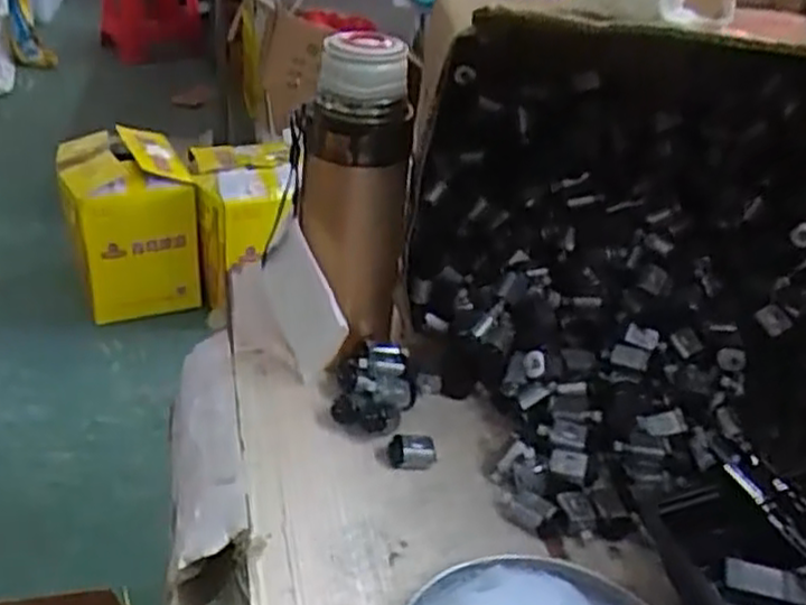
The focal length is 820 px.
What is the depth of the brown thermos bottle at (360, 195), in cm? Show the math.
Endpoints: (343, 31), (343, 356)
Actual size ≈ 20.7 cm
Apparent size = 356 - 31 = 325 px
Depth = focal length · actual size / apparent size = 820 · 20.7 / 325 = 52.2 cm
